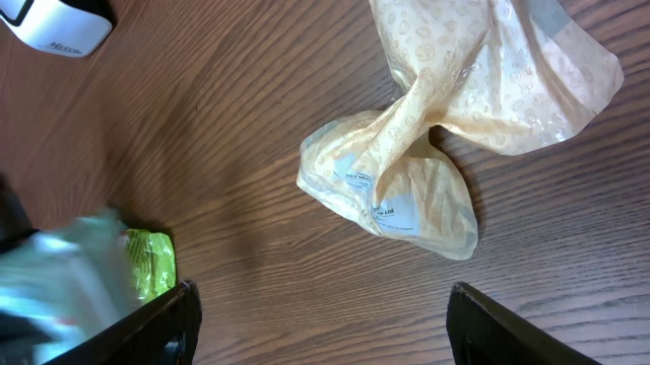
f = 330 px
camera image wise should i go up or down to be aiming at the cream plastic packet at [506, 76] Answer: up
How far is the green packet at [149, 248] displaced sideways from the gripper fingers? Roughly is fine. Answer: 22 cm to the left
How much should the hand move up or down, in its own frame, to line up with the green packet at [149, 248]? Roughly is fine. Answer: 18 cm down
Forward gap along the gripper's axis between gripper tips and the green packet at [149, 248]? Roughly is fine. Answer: about 27 cm
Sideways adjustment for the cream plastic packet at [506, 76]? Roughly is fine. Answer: 9 cm to the right
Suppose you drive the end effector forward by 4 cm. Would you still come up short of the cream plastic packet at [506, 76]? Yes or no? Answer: yes
